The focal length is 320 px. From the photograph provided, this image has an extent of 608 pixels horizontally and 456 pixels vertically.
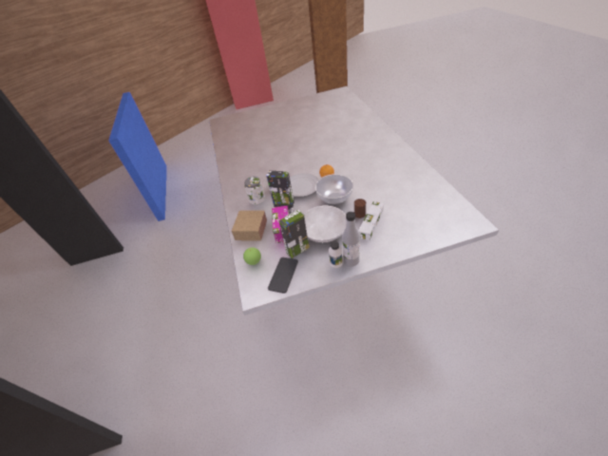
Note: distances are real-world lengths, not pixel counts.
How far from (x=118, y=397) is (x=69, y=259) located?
3.740ft

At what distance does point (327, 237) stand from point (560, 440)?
1.23 meters

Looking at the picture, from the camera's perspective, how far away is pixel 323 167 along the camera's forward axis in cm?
150.9

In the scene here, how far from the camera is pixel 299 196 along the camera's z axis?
145.7cm

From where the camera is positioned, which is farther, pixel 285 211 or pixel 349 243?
pixel 285 211

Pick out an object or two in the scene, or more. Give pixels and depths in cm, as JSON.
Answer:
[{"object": "phone", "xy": [282, 275], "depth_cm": 116.9}, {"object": "bowl", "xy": [334, 188], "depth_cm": 147.4}, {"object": "plate", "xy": [303, 184], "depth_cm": 153.5}, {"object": "bottle", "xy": [351, 240], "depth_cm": 107.3}]

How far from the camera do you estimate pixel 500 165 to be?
251.4 cm

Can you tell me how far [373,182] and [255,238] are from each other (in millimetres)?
606

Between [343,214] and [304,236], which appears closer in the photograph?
[304,236]

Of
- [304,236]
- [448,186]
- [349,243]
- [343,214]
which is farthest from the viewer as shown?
[448,186]

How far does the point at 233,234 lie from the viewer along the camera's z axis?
51.34 inches

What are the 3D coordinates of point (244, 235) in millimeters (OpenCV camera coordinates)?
(-239, 29, 1299)

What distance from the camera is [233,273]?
2.07m

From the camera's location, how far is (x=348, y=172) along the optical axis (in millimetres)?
1568

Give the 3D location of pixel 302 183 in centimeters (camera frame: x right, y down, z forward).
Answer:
(-0.7, -21.1, 154.1)

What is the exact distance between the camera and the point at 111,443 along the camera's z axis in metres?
1.42

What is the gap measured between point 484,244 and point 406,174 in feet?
2.90

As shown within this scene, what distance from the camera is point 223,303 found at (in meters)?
1.92
